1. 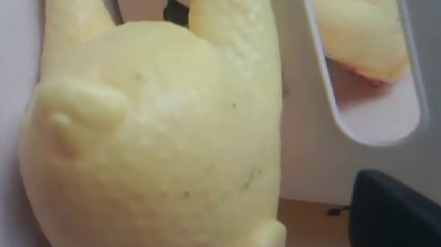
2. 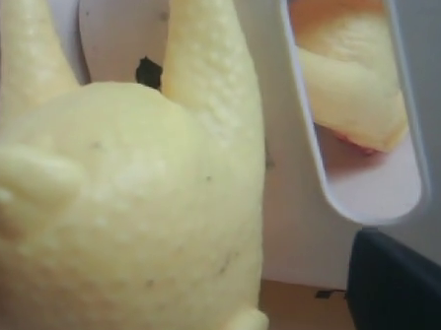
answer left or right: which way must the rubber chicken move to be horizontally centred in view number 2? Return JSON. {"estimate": "right"}
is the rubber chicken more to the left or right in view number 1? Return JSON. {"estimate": "left"}
